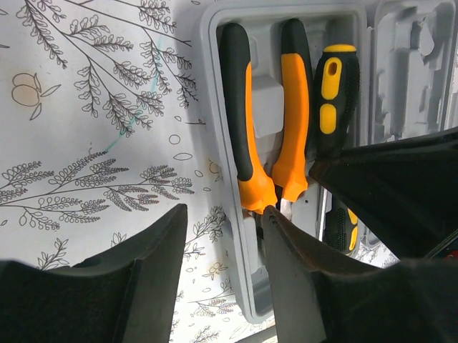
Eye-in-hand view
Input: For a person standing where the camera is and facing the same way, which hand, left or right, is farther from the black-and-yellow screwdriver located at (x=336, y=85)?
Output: left
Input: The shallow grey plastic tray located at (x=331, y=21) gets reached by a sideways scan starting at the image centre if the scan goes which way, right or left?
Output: right
